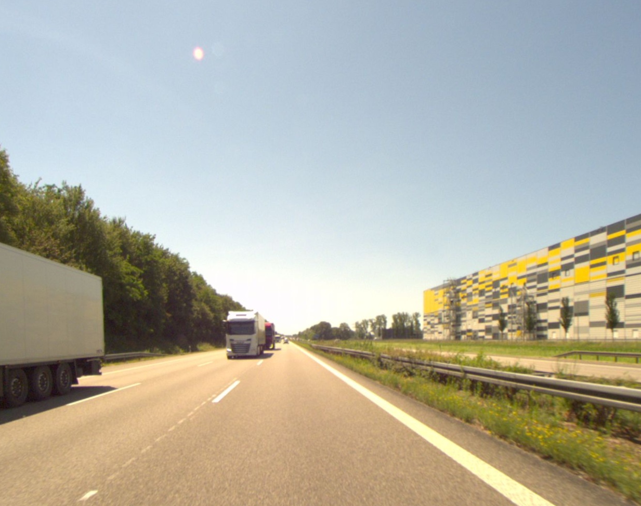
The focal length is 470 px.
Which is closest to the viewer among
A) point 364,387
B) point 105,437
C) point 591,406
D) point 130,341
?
point 591,406

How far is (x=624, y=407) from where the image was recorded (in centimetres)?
649

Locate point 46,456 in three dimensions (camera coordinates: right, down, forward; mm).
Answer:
(-4120, 2994, 6325)

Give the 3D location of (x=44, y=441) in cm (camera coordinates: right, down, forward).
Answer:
(-478, 320, 731)

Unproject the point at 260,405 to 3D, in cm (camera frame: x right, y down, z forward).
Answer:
(-152, 377, 1114)

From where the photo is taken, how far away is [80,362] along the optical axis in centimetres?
1558

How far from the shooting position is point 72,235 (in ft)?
136

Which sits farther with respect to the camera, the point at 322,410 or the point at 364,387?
the point at 364,387

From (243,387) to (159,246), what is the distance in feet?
194

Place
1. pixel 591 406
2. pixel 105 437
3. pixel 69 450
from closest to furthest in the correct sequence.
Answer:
pixel 69 450 → pixel 591 406 → pixel 105 437

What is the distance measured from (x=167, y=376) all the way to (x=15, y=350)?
10234 millimetres

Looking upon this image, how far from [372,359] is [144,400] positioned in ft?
44.7

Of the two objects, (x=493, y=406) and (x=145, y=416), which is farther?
(x=493, y=406)

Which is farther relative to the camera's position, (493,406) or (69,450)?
(493,406)

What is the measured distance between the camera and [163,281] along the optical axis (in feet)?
197

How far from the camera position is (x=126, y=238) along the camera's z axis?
186ft

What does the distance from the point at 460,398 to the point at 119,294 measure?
42.7m

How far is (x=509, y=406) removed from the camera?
32.8 ft

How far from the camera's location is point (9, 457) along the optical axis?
621 cm

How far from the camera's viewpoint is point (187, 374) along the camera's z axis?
21.9 metres

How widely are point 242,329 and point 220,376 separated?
19984mm

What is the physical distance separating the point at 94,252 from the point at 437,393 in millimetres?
39496

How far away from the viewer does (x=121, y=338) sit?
45.7 meters
